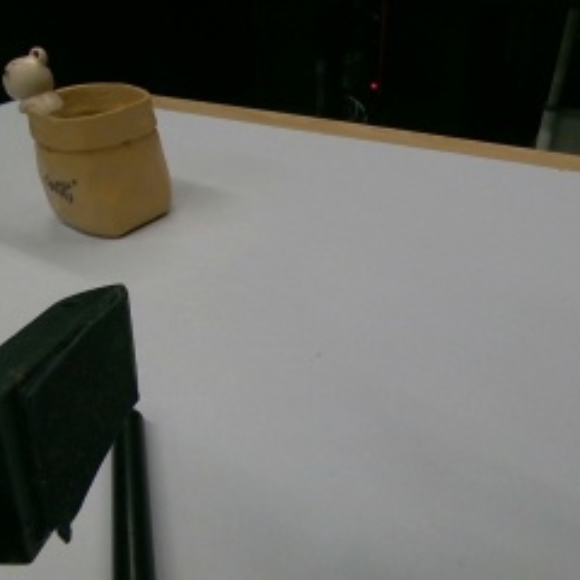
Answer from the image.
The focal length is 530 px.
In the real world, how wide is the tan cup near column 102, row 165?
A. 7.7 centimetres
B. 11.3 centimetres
A

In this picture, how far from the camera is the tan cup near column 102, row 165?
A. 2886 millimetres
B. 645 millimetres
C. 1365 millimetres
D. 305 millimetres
D

